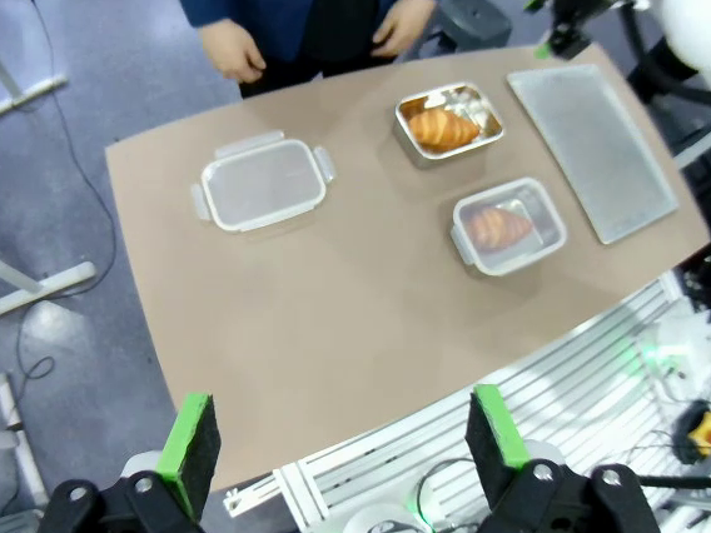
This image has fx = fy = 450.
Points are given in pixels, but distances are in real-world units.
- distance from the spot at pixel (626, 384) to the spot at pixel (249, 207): 87.2 centimetres
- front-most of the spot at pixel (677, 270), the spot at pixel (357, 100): The spot at pixel (357, 100)
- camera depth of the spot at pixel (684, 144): 209.1 centimetres
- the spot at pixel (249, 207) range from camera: 70.0 centimetres
